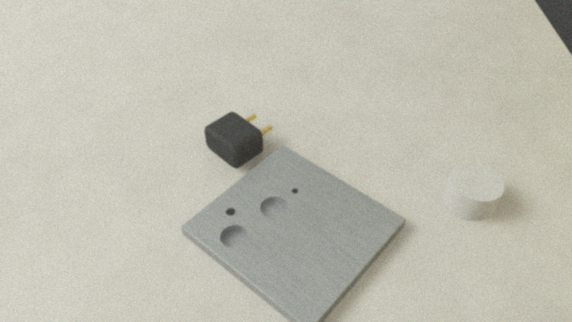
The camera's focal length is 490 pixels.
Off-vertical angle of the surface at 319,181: 90 deg
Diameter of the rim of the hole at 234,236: 1.8cm
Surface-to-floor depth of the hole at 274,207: 0.5cm
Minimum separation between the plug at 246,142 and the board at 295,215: 1.0cm
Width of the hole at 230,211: 0.7cm
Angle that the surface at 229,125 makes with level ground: 0 deg
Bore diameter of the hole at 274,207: 2.0cm
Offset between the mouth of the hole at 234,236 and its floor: 0.6cm
